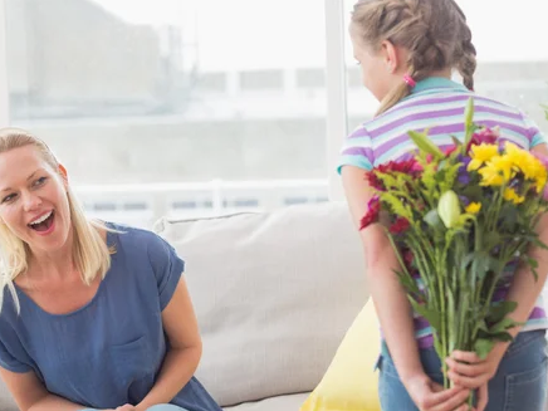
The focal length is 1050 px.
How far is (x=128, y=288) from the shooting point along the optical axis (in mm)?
2355

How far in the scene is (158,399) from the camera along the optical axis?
2301 millimetres

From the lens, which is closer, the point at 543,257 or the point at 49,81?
the point at 543,257

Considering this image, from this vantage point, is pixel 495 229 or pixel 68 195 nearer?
pixel 495 229

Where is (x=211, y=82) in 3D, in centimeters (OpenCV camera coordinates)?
(-22, -44, 379)

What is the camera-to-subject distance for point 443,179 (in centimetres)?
139

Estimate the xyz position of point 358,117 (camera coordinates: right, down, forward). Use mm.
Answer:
(302, -313, 3737)

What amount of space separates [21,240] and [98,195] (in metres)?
1.54

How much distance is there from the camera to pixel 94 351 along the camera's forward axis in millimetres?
2333

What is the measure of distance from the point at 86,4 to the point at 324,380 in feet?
6.24

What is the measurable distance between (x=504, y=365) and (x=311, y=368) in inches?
48.3

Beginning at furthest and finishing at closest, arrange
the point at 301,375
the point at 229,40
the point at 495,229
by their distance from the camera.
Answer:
1. the point at 229,40
2. the point at 301,375
3. the point at 495,229

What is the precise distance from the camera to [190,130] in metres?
3.83

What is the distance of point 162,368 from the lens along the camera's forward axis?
2381 millimetres

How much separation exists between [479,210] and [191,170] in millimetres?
2519

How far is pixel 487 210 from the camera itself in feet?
4.62

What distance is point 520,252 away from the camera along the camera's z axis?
4.87 ft

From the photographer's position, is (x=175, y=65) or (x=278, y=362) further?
(x=175, y=65)

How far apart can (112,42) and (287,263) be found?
1.41 m

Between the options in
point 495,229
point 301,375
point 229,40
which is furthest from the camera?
point 229,40

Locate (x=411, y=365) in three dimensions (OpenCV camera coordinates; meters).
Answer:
(0.20, 0.23, 1.53)

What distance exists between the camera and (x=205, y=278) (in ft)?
9.34

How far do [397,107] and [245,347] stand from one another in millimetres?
1319
